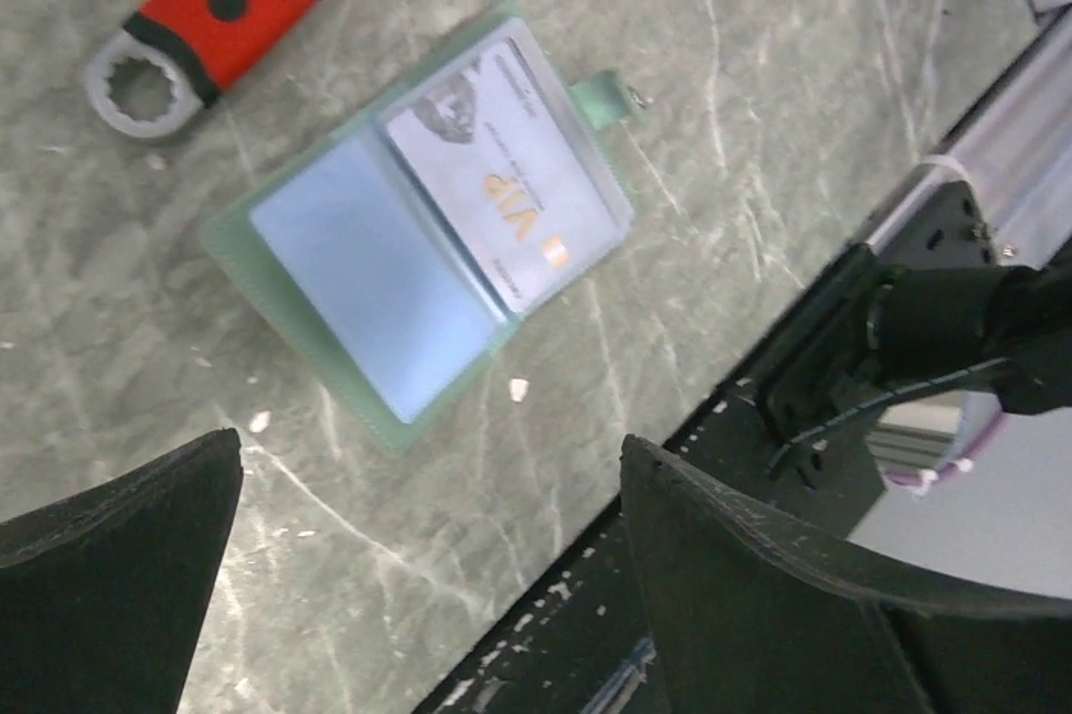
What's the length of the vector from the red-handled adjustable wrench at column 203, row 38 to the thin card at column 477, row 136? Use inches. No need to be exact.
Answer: 4
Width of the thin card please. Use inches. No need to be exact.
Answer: 2
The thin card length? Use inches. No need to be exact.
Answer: 3
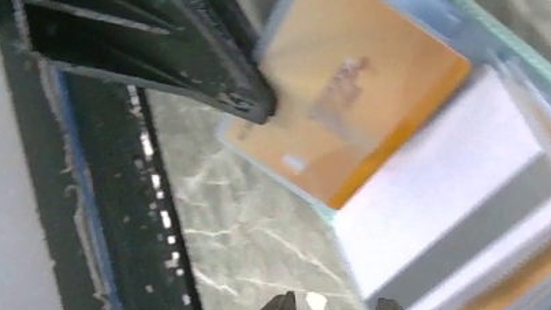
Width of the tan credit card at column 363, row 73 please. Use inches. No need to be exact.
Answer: 2
